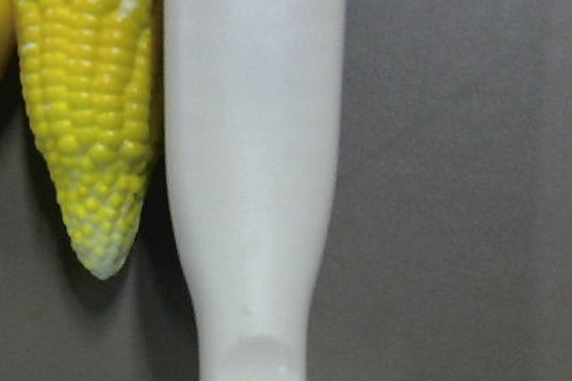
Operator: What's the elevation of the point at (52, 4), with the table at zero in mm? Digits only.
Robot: 44
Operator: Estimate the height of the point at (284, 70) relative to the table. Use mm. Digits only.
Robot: 60
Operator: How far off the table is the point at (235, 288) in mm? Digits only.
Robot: 66
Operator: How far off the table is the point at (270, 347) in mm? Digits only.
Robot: 67
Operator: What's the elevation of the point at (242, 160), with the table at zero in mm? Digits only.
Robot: 63
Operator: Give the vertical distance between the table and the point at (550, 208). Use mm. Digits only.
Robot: 0
